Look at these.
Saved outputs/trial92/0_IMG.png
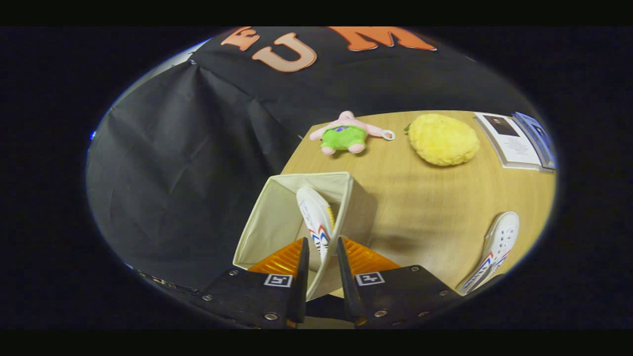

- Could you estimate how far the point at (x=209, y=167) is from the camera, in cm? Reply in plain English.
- 69.2 cm, roughly.
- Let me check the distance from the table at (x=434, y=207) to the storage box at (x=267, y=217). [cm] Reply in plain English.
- Just about 36.0 cm.
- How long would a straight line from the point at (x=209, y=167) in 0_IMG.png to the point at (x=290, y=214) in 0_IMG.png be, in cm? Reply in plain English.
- I get 61.1 cm.
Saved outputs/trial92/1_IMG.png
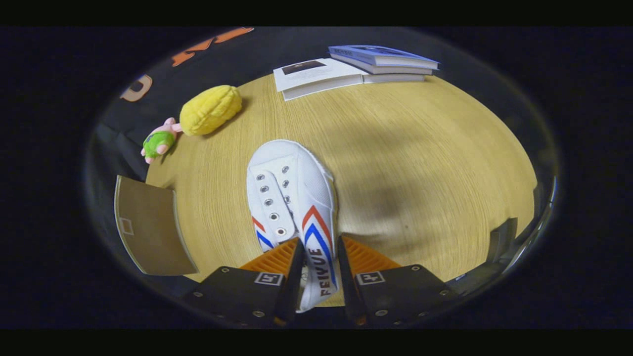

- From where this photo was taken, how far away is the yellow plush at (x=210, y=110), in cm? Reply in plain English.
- Roughly 21.3 cm.
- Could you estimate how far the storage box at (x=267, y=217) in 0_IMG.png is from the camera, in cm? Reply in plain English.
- Depth: 34.2 cm.
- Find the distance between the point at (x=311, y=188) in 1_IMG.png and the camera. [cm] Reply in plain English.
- 13.7 cm or so.
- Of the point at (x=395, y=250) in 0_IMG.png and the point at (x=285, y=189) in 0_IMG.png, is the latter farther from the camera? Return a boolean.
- true
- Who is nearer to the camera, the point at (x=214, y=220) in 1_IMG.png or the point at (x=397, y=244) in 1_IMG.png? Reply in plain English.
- The nearer one is the point at (x=397, y=244) in 1_IMG.png.
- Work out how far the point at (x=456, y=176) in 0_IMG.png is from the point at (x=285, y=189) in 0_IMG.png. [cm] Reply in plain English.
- roughly 40.0 cm
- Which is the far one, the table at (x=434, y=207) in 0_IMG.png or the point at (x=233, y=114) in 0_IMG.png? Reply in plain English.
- It's the point at (x=233, y=114) in 0_IMG.png.
